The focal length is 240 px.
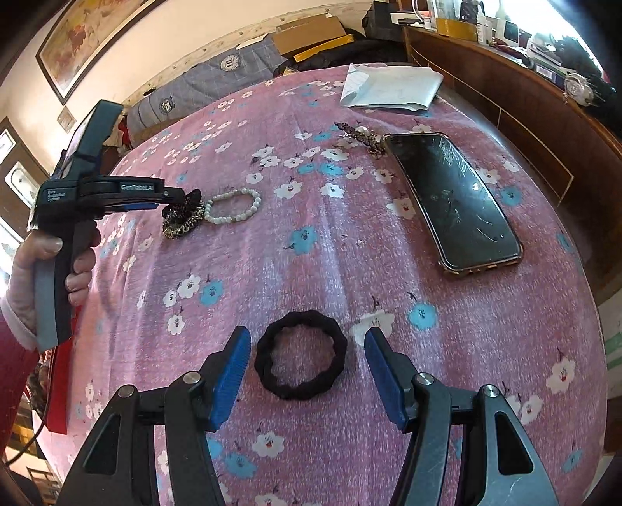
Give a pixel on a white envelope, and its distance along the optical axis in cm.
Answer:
(389,88), 26.6 cm

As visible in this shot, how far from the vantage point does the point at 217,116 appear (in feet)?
1.329

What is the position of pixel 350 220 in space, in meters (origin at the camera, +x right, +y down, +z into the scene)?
(0.033, -0.037, 0.179)

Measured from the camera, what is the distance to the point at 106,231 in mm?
315

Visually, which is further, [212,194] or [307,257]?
[212,194]

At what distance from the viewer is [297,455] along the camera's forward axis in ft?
0.355

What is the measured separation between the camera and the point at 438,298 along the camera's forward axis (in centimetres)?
13.2

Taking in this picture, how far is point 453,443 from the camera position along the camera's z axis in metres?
0.088

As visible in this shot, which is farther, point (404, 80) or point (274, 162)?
point (404, 80)

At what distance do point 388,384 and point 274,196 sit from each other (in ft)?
0.610

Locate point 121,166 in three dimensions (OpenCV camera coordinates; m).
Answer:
(-0.552, -0.301, 0.498)

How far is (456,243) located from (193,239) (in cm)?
23.1

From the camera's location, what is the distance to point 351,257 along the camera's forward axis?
163mm

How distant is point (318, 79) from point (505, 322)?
0.491 m

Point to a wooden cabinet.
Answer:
(525,109)

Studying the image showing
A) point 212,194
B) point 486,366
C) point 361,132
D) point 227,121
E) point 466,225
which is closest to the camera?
point 486,366

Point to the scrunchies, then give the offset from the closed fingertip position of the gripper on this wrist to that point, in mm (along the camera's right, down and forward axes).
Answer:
(183, 218), offset (-133, -89, 96)

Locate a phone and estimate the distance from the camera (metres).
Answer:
(451, 199), 0.155 metres

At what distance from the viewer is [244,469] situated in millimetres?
108

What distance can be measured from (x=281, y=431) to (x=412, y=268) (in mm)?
132

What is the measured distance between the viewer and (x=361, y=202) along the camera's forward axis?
18.5cm

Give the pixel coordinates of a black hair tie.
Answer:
(301, 354)

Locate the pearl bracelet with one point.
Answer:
(233, 206)
